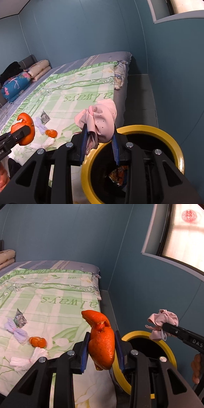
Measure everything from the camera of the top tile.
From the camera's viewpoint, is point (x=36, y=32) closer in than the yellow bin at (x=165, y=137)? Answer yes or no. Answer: no
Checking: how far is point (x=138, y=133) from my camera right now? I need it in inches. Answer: roughly 10.6 in
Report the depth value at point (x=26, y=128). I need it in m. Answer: roughly 0.140 m
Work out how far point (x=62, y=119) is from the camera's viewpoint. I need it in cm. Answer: roughly 49.6 cm
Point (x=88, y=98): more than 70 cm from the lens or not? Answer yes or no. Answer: no
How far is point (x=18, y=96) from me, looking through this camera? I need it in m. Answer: roughly 1.235 m
